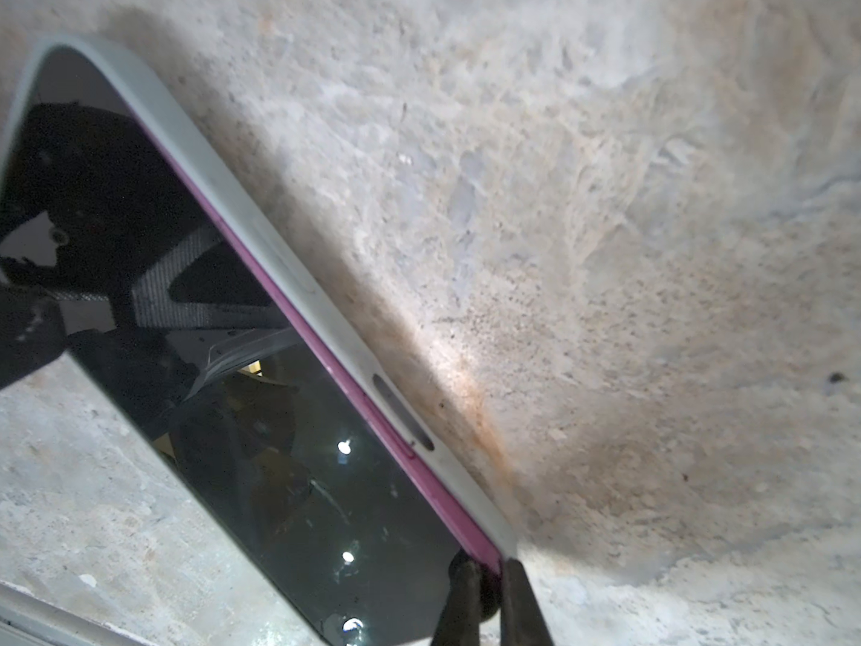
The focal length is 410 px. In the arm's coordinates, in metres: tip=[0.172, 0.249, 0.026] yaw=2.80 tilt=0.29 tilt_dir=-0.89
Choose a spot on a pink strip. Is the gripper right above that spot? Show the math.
Pink strip: at (468, 533)
Going straight down, the gripper lands at: (493, 533)
Gap right in the image ≈ -0.003 m
Gap up in the image ≈ 0.011 m
Image right, in the arm's axes = (cos(yaw), sin(yaw)) = (cos(2.80), sin(2.80)) = (-0.942, 0.335)
Image up, in the arm's axes = (-sin(yaw), cos(yaw)) = (-0.335, -0.942)
Move = gap right * image right + gap up * image up = -0.003 * (-0.942, 0.335) + 0.011 * (-0.335, -0.942) = (-0.001, -0.011) m
New position = tip + move = (0.172, 0.249) + (-0.001, -0.011) = (0.171, 0.238) m
Length of the move = sqrt((-0.001)^2 + (-0.011)^2) = 0.011 m
Lined up (within 0.02 m)? 0.011 < 0.02, so yes
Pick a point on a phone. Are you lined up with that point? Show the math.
Phone: at (210, 334)
Going straight down, the gripper lands at: (493, 533)
Gap right in the image ≈ -0.068 m
Gap up in the image ≈ 0.051 m
Image right, in the arm's axes = (cos(yaw), sin(yaw)) = (cos(2.80), sin(2.80)) = (-0.942, 0.335)
Image up, in the arm's axes = (-sin(yaw), cos(yaw)) = (-0.335, -0.942)
Move = gap right * image right + gap up * image up = -0.068 * (-0.942, 0.335) + 0.051 * (-0.335, -0.942) = (0.047, -0.071) m
New position = tip + move = (0.172, 0.249) + (0.047, -0.071) = (0.219, 0.178) m
Length of the move = sqrt(0.047^2 + (-0.071)^2) = 0.085 m
Lined up (within 0.02 m)? 0.085 >= 0.02, so no
